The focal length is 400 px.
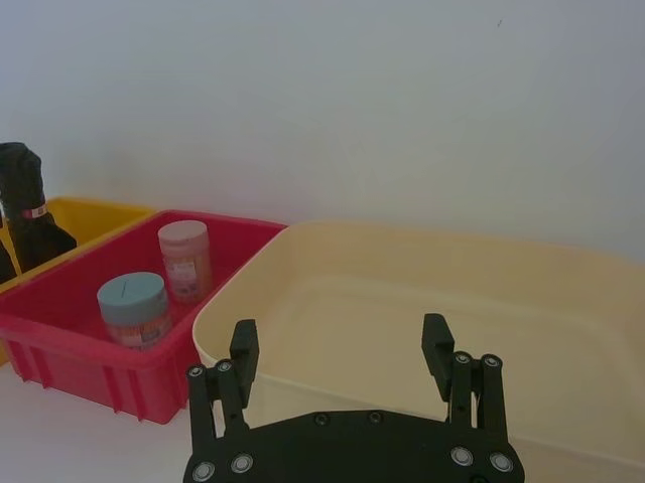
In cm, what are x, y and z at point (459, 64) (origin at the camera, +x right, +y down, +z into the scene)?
(13.1, -17.3, 38.2)

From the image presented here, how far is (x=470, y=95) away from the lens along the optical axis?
0.391 meters

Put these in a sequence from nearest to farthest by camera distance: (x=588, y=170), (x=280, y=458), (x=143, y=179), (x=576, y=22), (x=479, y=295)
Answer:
1. (x=280, y=458)
2. (x=576, y=22)
3. (x=588, y=170)
4. (x=479, y=295)
5. (x=143, y=179)

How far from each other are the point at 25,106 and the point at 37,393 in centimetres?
42.1

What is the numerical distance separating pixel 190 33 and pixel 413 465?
0.479 m

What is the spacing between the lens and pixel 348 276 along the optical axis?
1.568 feet

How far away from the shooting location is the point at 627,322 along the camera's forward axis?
37.8 centimetres

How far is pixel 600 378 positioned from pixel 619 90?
0.262 metres

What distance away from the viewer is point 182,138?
0.499 m

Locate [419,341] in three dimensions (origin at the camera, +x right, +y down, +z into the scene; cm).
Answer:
(9.5, 9.9, 39.2)

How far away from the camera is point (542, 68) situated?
0.366 meters

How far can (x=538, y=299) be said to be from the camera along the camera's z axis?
1.391 ft

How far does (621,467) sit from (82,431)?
0.344 metres

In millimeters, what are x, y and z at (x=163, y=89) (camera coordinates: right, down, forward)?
(-195, -186, 477)

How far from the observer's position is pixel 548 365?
14.27 inches

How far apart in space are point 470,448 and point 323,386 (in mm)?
252

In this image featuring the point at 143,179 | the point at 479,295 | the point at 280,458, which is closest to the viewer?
the point at 280,458

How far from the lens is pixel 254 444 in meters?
0.107

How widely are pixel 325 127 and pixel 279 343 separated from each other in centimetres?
23.9

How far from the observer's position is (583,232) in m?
0.418

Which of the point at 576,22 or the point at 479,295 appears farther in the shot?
the point at 479,295

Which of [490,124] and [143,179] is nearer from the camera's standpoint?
[490,124]
